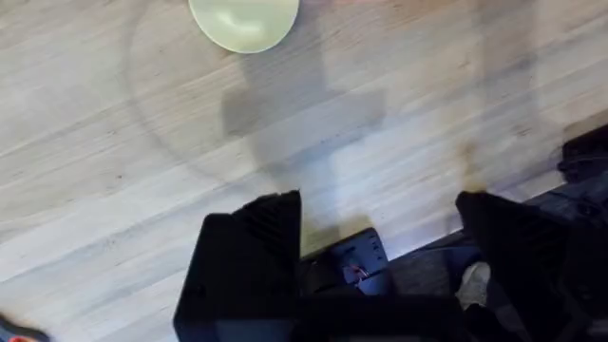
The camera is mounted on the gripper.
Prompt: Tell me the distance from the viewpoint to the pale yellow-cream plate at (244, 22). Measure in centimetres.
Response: approx. 37.5 cm

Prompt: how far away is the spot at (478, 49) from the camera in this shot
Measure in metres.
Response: approx. 0.430 m

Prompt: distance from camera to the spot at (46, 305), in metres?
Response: approx. 0.468 m

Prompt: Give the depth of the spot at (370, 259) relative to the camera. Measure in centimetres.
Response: approx. 51.0 cm

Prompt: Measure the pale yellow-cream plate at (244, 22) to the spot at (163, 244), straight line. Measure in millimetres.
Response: approx. 298 mm

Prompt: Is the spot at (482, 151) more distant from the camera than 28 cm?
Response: yep

